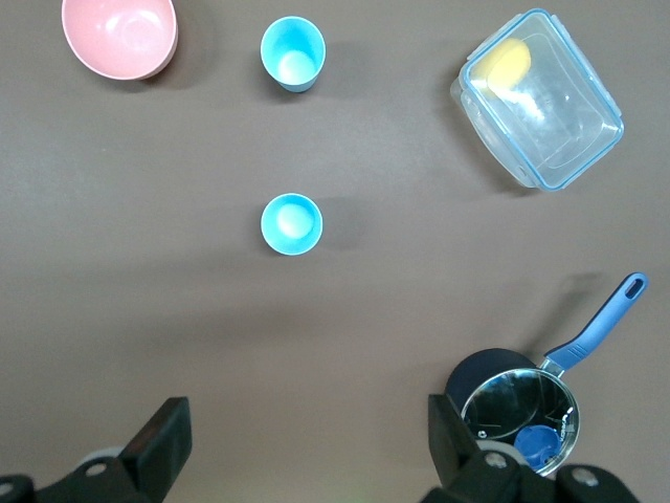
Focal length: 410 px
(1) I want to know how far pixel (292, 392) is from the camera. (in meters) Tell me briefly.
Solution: In camera coordinates, pixel (292, 392) has a depth of 0.627 metres.
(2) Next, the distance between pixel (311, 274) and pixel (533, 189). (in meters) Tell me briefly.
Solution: A straight line from pixel (311, 274) to pixel (533, 189) would be 0.351 metres long.
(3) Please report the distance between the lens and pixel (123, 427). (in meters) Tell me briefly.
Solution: Along the camera's viewing axis, pixel (123, 427) is 0.625 metres out.
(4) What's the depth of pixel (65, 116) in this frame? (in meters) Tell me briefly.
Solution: Measured from the camera, pixel (65, 116) is 0.555 metres away.
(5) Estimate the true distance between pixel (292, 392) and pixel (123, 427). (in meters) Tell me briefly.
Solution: The 3D distance between pixel (292, 392) and pixel (123, 427) comes to 0.270 metres.
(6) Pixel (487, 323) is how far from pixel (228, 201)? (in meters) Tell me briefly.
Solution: As the crow flies, pixel (228, 201) to pixel (487, 323) is 0.430 metres.
